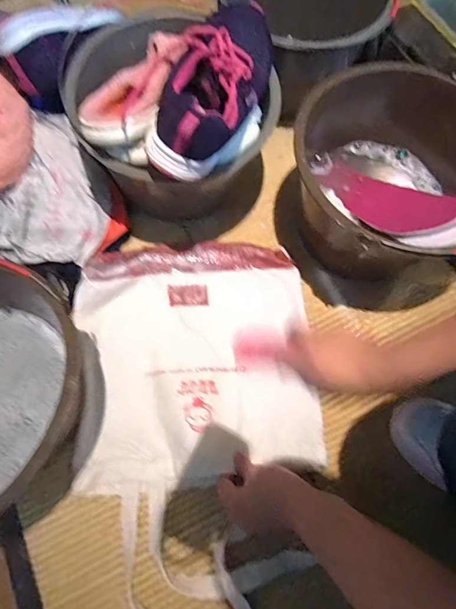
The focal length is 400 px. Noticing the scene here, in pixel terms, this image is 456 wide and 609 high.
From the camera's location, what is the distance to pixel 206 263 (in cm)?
60.9

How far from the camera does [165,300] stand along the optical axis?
0.58 m

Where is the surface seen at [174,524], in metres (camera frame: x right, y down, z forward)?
(-0.067, 0.268, 0.500)

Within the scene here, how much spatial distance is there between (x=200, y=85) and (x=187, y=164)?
9.8 centimetres

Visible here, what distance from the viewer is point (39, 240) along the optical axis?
1.799ft

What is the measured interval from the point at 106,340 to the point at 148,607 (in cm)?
31.7

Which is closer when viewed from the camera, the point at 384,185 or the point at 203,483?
the point at 203,483

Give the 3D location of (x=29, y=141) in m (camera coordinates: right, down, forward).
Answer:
(-0.274, -0.224, 0.525)

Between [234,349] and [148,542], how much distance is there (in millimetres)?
258

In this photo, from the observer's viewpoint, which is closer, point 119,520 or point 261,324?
point 119,520

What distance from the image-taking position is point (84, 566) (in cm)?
47.4

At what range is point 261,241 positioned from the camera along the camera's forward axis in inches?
24.36

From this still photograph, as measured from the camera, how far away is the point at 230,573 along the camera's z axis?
1.540 ft

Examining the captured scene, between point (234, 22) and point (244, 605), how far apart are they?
2.278 feet

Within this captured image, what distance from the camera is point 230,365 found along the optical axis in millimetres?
557

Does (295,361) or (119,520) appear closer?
(119,520)

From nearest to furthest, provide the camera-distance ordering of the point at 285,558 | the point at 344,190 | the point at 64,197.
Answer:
the point at 285,558
the point at 64,197
the point at 344,190

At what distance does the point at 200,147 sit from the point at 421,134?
1.408ft

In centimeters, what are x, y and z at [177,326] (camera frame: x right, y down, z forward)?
(-7.5, 3.0, 57.4)

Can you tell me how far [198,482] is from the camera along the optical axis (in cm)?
50.6

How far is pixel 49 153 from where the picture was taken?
0.54 metres

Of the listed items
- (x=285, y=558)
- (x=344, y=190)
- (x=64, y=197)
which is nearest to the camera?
(x=285, y=558)

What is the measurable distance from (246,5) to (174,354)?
1.503 feet
